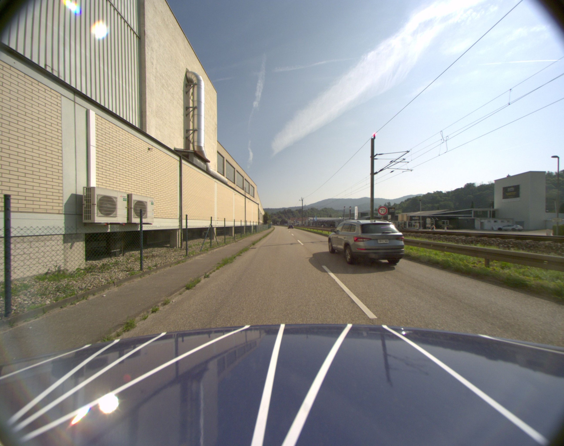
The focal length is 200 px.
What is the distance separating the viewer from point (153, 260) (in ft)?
25.8

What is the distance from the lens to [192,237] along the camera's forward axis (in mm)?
15311

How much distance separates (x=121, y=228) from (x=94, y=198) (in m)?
1.29

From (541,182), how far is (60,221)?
84124 millimetres

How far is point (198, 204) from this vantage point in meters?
12.4

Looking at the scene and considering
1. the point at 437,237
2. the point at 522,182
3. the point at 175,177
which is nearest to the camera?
the point at 175,177

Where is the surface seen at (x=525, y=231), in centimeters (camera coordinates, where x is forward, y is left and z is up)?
(4536, -5545, -150)

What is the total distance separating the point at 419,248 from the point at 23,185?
9.00 metres

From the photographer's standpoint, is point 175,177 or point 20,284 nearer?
point 20,284

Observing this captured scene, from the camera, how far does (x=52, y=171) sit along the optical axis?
4.79 meters

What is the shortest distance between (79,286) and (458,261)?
10.6 metres

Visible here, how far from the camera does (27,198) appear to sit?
4332 millimetres

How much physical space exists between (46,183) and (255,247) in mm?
11061

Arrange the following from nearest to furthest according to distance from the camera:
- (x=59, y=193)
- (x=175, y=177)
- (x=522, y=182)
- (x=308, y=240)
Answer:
1. (x=59, y=193)
2. (x=175, y=177)
3. (x=308, y=240)
4. (x=522, y=182)

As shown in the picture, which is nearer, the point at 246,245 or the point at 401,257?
the point at 401,257

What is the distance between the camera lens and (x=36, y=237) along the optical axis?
451cm

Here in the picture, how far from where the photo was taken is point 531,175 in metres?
49.6

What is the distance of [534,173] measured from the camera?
4960 centimetres

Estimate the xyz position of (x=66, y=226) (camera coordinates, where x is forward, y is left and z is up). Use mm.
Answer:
(5104, 5571, -26)

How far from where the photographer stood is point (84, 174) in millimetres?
5546

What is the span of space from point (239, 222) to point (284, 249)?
35.8ft

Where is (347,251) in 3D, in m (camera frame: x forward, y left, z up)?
(7.11, -2.31, -0.94)

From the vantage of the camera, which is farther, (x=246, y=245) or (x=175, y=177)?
(x=246, y=245)
